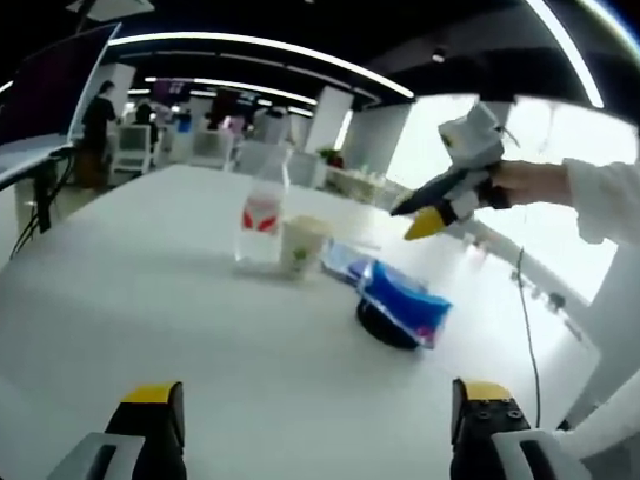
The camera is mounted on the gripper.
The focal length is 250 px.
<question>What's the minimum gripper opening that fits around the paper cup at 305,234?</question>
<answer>2.3 inches</answer>
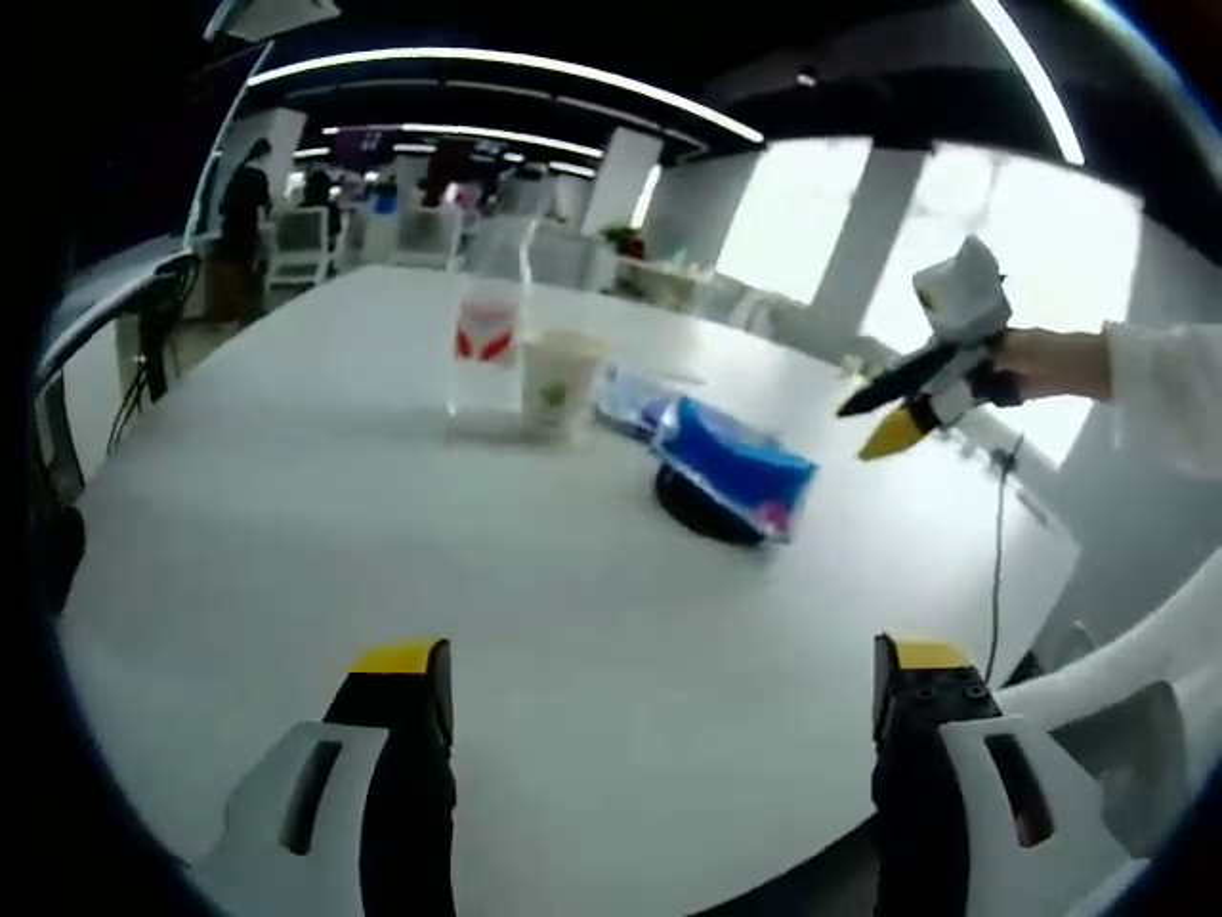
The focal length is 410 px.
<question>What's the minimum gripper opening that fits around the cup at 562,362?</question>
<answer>2.3 inches</answer>
